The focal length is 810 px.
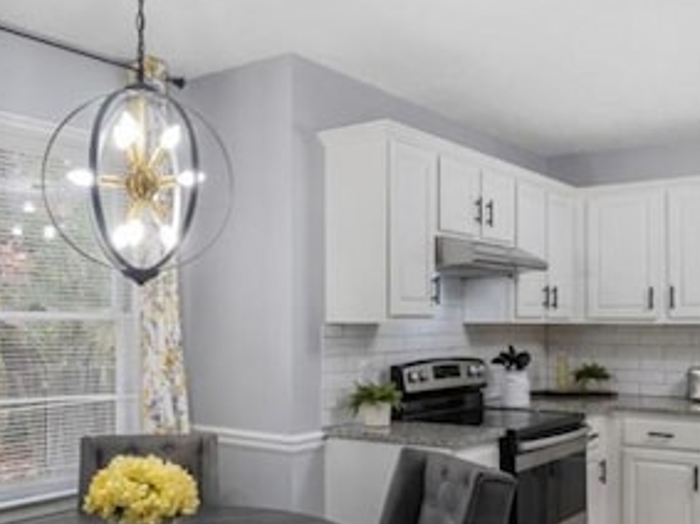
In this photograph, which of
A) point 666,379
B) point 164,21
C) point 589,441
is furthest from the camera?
point 666,379

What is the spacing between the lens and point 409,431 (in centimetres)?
348

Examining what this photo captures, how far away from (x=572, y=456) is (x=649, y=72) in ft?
5.96

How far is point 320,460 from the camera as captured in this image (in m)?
3.51

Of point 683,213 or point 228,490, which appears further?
point 683,213

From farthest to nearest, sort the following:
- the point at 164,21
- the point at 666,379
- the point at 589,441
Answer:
the point at 666,379 > the point at 589,441 > the point at 164,21

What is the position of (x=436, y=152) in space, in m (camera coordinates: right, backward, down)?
(0.40, -3.80, -0.50)

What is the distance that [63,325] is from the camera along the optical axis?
11.1ft

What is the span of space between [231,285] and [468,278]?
153cm

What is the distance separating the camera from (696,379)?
458 cm

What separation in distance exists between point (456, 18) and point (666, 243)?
2318 millimetres

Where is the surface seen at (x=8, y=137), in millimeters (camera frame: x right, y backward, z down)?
(-1326, -3285, -476)

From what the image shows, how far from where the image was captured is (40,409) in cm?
329

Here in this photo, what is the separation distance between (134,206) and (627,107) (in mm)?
2864

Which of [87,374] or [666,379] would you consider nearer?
[87,374]

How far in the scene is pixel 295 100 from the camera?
354cm

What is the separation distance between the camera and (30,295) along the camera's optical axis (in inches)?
129

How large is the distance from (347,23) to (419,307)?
123 centimetres

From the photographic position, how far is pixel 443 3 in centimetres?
300

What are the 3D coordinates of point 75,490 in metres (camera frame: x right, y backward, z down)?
(-1.13, -3.33, 0.95)

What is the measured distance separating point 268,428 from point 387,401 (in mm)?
542

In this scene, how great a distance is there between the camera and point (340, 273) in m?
3.58
